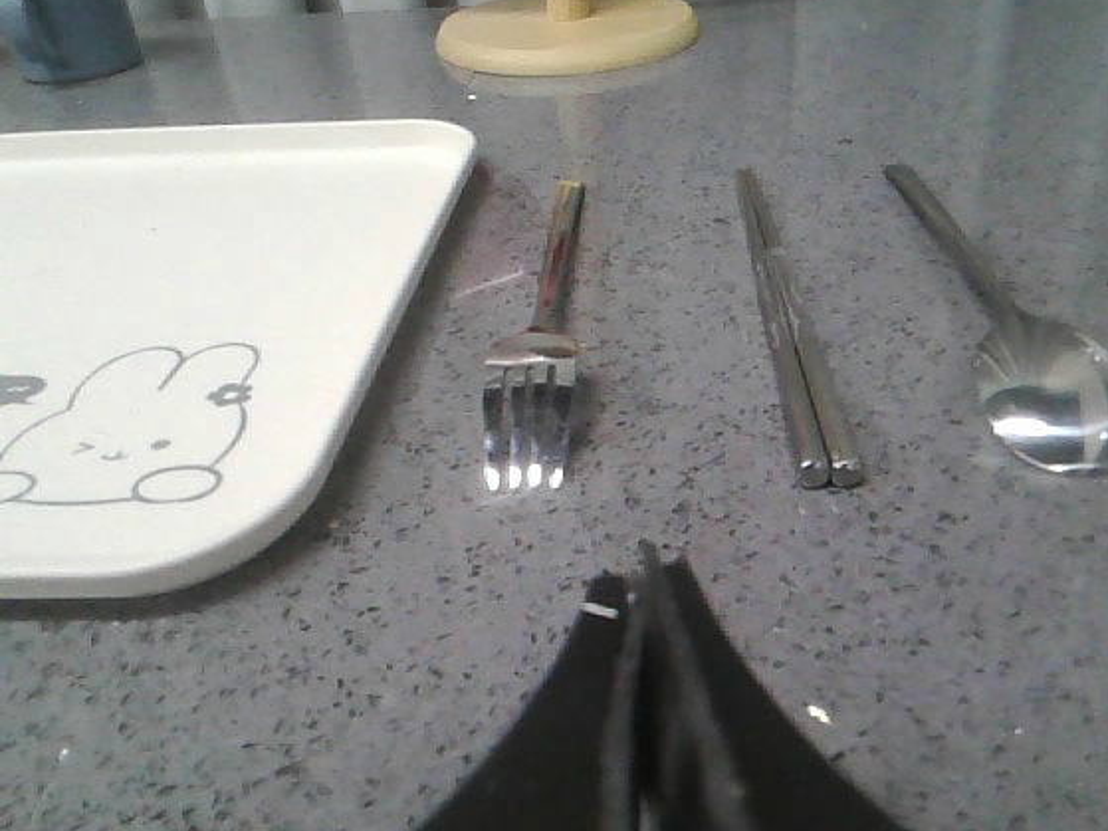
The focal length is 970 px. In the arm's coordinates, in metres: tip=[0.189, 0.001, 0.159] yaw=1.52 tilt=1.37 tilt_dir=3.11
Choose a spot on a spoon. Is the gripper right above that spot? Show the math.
Spoon: pixel (1021, 356)
Where the gripper would land: below the picture
Error right in the picture ~ 0.089 m
Error up in the picture ~ 0.127 m
Picture right, in the arm's axes = (cos(yaw), sin(yaw)) = (cos(1.52), sin(1.52)) = (0.051, 0.999)
Picture up, in the arm's axes = (-sin(yaw), cos(yaw)) = (-0.999, 0.051)
Move = error right * picture right + error up * picture up = 0.089 * (0.051, 0.999) + 0.127 * (-0.999, 0.051) = (-0.122, 0.095) m
Goal = tip + move = (0.189, 0.001) + (-0.122, 0.095) = (0.067, 0.096) m
Distance to move = sqrt((-0.122)**2 + 0.095**2) = 0.155 m
Lined up (within 0.02 m)? 0.155 >= 0.02, so no
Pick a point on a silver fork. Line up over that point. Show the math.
Silver fork: pixel (534, 356)
Where the gripper would land: below the picture
Error right in the picture ~ -0.029 m
Error up in the picture ~ 0.116 m
Picture right, in the arm's axes = (cos(yaw), sin(yaw)) = (cos(1.52), sin(1.52)) = (0.051, 0.999)
Picture up, in the arm's axes = (-sin(yaw), cos(yaw)) = (-0.999, 0.051)
Move = error right * picture right + error up * picture up = -0.029 * (0.051, 0.999) + 0.116 * (-0.999, 0.051) = (-0.117, -0.023) m
Goal = tip + move = (0.189, 0.001) + (-0.117, -0.023) = (0.072, -0.022) m
Distance to move = sqrt((-0.117)**2 + (-0.023)**2) = 0.119 m
Lined up to begin with (within 0.02 m)? 0.119 >= 0.02, so no
